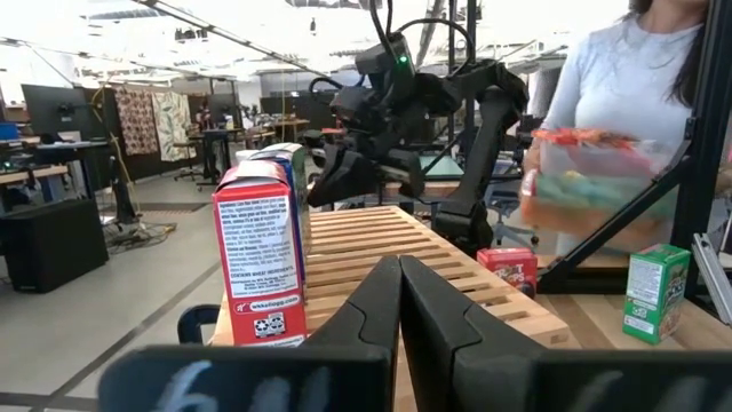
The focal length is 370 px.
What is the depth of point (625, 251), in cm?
65.7
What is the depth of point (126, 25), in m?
4.772
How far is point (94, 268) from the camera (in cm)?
307.4
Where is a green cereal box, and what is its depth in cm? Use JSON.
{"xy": [659, 263], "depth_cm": 47.6}
